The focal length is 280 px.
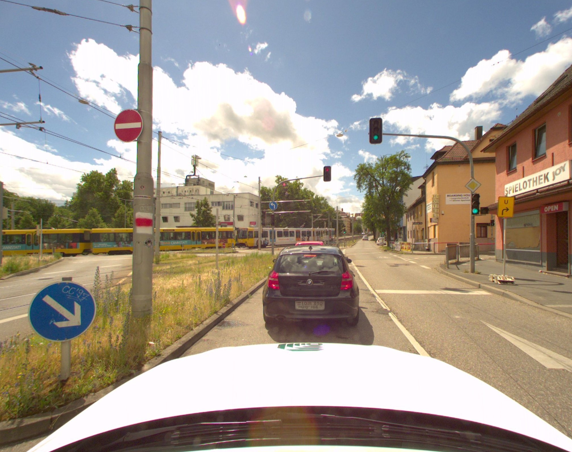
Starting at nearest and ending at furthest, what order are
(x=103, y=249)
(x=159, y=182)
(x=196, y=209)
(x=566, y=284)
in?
(x=566, y=284)
(x=159, y=182)
(x=103, y=249)
(x=196, y=209)

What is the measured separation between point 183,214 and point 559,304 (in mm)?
77158

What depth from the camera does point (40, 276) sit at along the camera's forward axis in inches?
500

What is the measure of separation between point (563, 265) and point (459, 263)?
4489 mm

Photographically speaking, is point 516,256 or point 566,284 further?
point 516,256

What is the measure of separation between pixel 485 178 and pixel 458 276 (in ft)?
66.6

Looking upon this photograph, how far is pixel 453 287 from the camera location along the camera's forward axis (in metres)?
8.22

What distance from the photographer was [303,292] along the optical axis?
4.40 metres

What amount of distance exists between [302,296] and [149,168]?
359 cm

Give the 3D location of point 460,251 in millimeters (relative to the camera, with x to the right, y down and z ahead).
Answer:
(10077, 1452, 15578)

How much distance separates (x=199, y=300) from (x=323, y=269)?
10.9 feet

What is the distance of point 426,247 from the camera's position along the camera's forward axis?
2949cm

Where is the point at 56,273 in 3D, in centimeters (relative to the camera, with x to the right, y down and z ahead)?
(-1109, 231, 1378)

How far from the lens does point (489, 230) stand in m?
24.8

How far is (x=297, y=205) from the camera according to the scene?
72.9 metres

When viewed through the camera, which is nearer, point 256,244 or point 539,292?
point 539,292

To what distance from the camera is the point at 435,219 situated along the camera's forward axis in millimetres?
25470

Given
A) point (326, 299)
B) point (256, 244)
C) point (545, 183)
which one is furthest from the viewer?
point (256, 244)

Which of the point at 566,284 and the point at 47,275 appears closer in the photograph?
the point at 566,284

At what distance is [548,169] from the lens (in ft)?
31.0

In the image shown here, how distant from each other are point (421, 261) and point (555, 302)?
12297mm

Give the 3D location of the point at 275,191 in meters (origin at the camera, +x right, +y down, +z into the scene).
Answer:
(-2.76, -9.38, 78.48)

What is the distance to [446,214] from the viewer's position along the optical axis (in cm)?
2563
